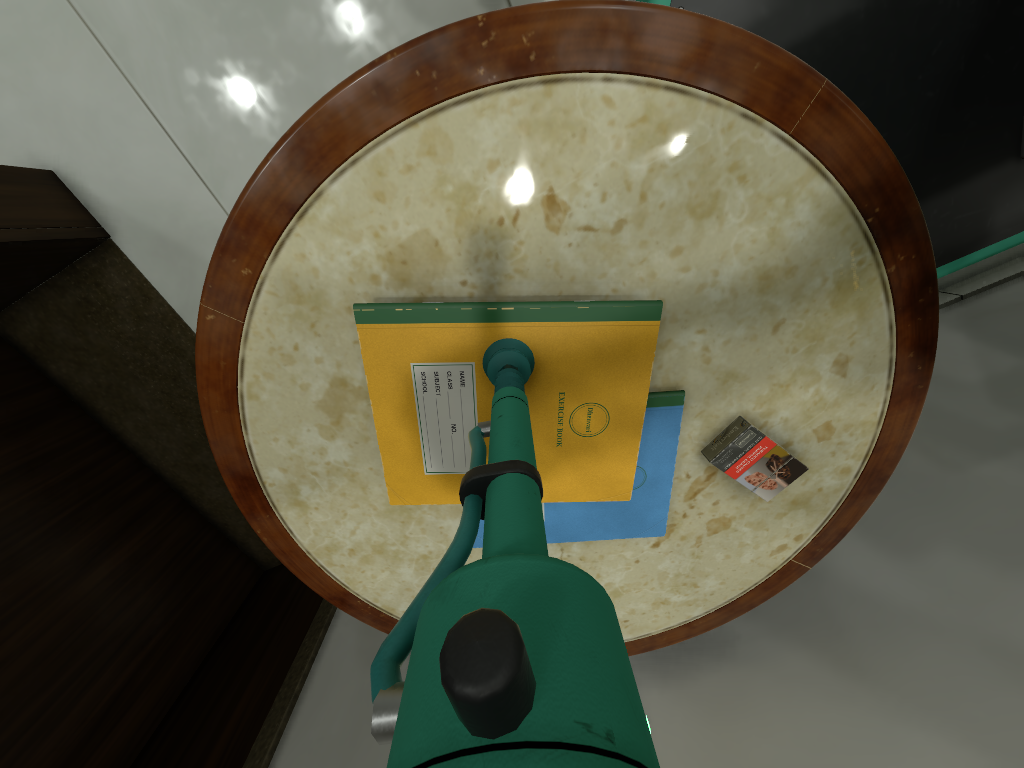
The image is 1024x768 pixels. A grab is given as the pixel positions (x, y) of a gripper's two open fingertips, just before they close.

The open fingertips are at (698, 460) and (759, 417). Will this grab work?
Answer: Yes

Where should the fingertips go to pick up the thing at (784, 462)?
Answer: [[720, 481], [781, 429]]

